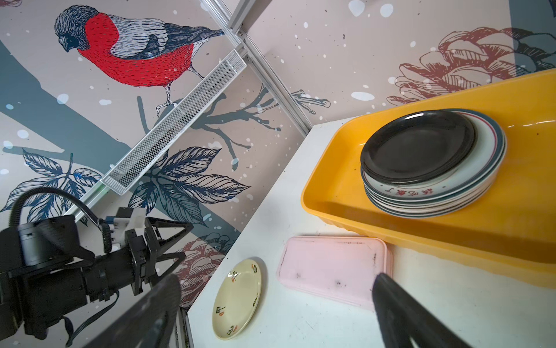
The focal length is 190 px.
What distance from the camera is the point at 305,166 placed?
2.007 ft

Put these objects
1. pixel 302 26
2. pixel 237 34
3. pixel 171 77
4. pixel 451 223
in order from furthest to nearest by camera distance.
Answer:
pixel 237 34 → pixel 171 77 → pixel 302 26 → pixel 451 223

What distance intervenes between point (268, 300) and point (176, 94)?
0.564 m

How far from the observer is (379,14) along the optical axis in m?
0.395

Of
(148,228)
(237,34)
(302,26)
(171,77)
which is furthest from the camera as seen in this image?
(237,34)

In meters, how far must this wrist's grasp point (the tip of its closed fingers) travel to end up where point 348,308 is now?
0.260

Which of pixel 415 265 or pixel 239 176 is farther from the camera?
pixel 239 176

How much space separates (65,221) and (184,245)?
364mm

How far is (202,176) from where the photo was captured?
624 millimetres

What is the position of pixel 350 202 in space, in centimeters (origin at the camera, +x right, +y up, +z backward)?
(15.1, -6.1, -40.4)

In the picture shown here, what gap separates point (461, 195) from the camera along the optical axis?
23.7 centimetres

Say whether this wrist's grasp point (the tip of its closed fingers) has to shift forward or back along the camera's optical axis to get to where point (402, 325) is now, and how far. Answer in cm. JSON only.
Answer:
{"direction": "back", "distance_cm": 2.1}

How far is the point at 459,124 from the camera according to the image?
277 mm

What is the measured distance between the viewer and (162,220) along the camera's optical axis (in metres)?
0.351

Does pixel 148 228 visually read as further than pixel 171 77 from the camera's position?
No

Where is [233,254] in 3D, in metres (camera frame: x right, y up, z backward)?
(-0.128, -0.229, -0.571)

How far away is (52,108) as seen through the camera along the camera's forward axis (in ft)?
1.478

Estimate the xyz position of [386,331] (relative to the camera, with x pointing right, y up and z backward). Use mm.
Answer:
(47, -65, -84)

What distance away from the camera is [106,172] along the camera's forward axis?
1.657 ft

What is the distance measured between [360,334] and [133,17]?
0.803 metres

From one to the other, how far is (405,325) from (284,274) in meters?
0.322

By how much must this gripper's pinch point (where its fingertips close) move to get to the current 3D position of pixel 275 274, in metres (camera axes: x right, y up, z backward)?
(-0.002, -0.138, -0.287)

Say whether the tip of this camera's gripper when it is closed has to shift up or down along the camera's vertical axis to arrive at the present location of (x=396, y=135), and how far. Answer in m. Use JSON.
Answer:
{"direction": "up", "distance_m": 0.110}

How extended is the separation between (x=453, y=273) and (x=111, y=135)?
28.68 inches

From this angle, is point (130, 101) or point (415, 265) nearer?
point (415, 265)

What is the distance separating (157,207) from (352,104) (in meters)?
0.644

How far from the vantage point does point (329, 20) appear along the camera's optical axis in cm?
46.0
